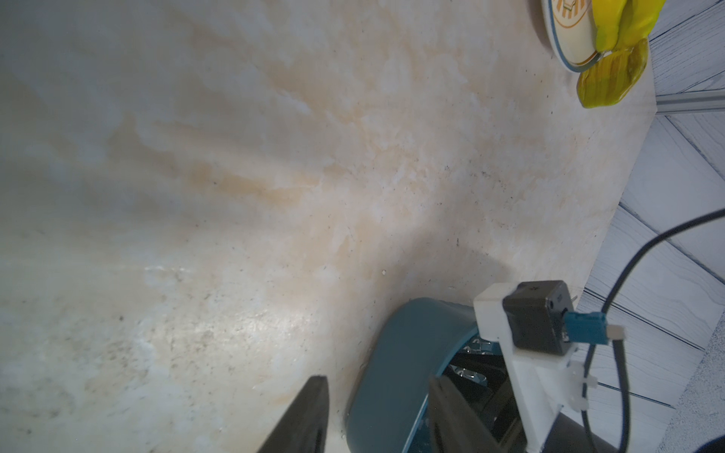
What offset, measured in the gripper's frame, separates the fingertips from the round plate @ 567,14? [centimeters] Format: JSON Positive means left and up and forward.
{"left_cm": -18.2, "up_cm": 15.3, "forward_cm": 23.0}

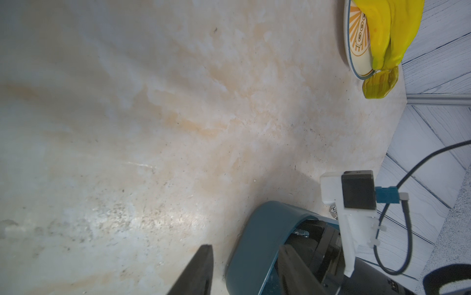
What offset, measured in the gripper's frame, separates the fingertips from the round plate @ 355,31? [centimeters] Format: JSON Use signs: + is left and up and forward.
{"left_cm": -18.6, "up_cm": 13.2, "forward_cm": 25.6}

